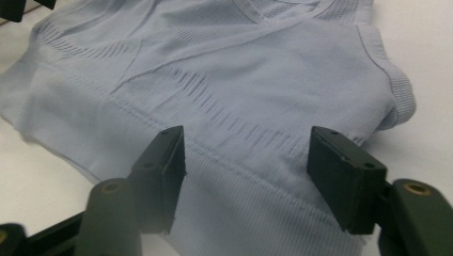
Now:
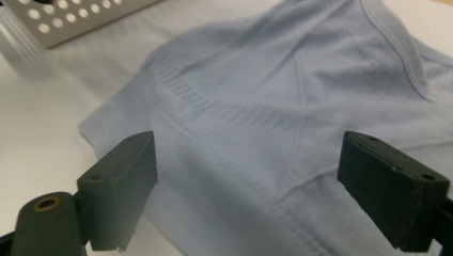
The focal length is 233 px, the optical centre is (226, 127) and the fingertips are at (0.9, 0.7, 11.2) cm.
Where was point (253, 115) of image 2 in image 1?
[111, 50]
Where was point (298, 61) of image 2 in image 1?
[156, 11]
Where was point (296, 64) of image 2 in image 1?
[155, 14]
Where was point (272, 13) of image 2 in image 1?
out of view
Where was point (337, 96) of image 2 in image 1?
[177, 27]
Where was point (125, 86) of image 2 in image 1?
[21, 58]
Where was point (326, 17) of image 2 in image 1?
out of view
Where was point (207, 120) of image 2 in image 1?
[75, 59]
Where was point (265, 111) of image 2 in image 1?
[118, 45]
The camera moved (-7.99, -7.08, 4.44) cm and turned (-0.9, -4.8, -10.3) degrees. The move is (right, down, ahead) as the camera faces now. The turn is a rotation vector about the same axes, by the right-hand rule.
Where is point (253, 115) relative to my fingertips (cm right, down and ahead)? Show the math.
In image 1: (111, 50)
Lens distortion: small
Corrected for the turn = (111, 50) rotated by (0.9, 4.8, 10.3) degrees = (149, 32)
Disparity in x = 149 − 253 = -104 px
Pixels from centre = 149 − 226 = -77 px
Depth = (focal length × move right − pixels from centre × move ahead) / disparity = (233 × (-7.99) − (-77) × 4.44) / (-104) = (-1861.67 − (-341.88)) / (-104) = -1519.79 / (-104) = 14.6 cm
Right of the camera = (x − centre x) × depth / focal length = (253 − 226) × 14.6 / 233 = 1.7 cm
Down from the camera = (y − centre y) × depth / focal length = (115 − 127) × 14.6 / 233 = -0.8 cm
From the fingertips = (right, down, depth) − fingertips = (1.7, -0.8, 14.6) − (0.9, 0.7, 11.2) = (0.8, -1.5, 3.4) cm
Would the fingertips close on that exact spot? no
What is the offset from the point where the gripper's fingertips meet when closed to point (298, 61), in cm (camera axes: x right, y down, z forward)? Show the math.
In image 1: (156, 11)
Lens distortion: small
Corrected for the turn = (156, 11) rotated by (0.9, 4.8, 10.3) degrees = (198, 0)
Disparity in x = 198 − 298 = -100 px
Pixels from centre = 198 − 226 = -28 px
Depth = (focal length × move right − pixels from centre × move ahead) / disparity = (233 × (-7.99) − (-28) × 4.44) / (-100) = (-1861.67 − (-124.32)) / (-100) = -1737.35 / (-100) = 17.4 cm
Right of the camera = (x − centre x) × depth / focal length = (298 − 226) × 17.4 / 233 = 5.4 cm
Down from the camera = (y − centre y) × depth / focal length = (61 − 127) × 17.4 / 233 = -4.9 cm
From the fingertips = (right, down, depth) − fingertips = (5.4, -4.9, 17.4) − (0.9, 0.7, 11.2) = (4.5, -5.6, 6.2) cm
Would the fingertips close on that exact spot? no
